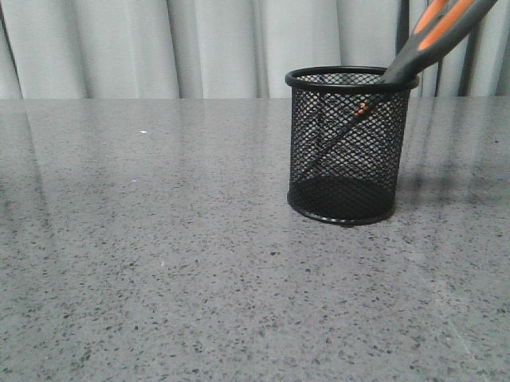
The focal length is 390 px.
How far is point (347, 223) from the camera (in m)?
0.27
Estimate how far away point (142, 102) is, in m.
0.67
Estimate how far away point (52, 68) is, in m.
0.65
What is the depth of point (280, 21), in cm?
63.4
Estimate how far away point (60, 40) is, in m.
0.63
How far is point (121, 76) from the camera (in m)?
0.70
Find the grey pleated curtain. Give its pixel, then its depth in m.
(50, 49), 0.637 m
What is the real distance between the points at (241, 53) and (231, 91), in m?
0.06
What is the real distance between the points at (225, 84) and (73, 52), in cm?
25.6
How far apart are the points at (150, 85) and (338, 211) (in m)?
0.50
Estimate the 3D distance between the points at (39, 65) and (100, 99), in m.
0.11
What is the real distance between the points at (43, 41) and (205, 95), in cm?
27.0
